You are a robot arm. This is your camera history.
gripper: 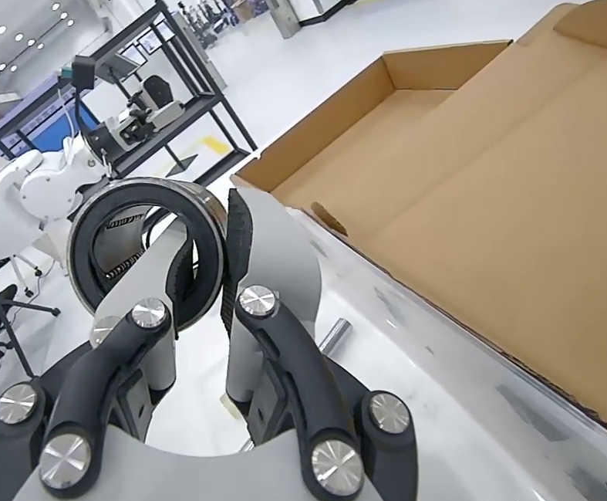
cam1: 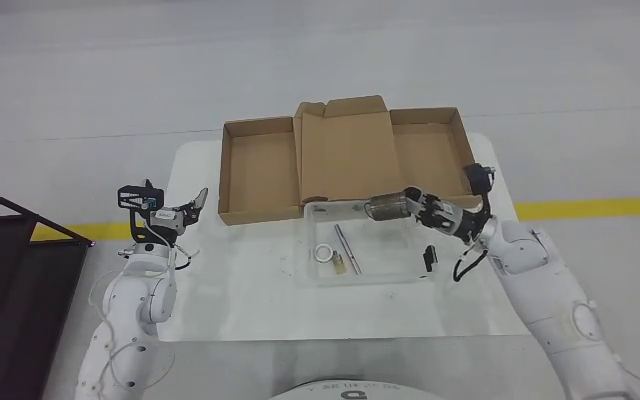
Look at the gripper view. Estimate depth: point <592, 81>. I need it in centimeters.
36.9 cm or so.

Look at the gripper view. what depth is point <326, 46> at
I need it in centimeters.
Depth: 364.4 cm.

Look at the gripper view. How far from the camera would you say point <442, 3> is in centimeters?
It's about 287.8 cm away.

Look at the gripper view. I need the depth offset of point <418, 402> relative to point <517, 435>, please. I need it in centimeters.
Close to 5.4 cm.

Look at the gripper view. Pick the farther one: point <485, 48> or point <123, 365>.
The farther one is point <485, 48>.

